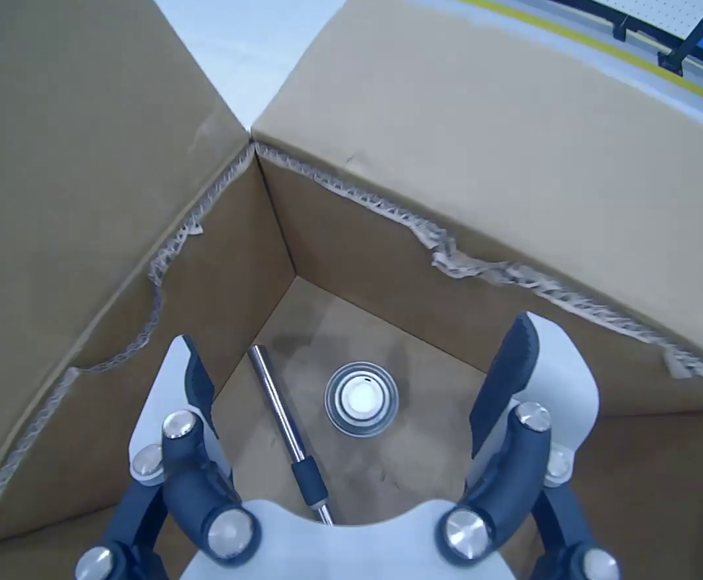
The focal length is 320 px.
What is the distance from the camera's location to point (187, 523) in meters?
0.064

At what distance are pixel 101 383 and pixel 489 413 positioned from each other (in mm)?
172

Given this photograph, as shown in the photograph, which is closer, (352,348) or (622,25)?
(352,348)

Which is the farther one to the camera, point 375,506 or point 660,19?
point 660,19

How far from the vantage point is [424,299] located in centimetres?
22.3

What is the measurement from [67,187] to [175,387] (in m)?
0.085

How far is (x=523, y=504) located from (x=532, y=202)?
139 mm

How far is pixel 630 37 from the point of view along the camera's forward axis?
1493 mm

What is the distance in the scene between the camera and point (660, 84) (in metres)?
1.383

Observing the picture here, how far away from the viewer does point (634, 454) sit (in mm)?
197

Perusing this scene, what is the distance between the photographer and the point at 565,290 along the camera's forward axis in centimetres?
14.8

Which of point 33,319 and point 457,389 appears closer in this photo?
point 33,319

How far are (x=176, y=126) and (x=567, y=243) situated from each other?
0.609 feet

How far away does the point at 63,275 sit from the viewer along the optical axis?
4.71 inches

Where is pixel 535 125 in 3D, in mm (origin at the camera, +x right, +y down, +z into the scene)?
(99, -88, 164)

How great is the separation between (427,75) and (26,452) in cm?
26.5

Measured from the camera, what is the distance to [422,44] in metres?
0.181

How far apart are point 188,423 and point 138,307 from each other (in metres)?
0.101

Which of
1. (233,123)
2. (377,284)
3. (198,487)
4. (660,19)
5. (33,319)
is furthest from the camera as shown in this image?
(660,19)

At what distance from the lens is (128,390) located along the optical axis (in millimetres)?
173

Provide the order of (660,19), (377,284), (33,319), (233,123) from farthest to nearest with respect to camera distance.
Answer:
1. (660,19)
2. (377,284)
3. (233,123)
4. (33,319)

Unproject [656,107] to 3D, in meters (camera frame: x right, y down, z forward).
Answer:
(0.175, -0.106, 0.163)

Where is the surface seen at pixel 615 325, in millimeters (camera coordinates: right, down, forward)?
(129, 18, 145)
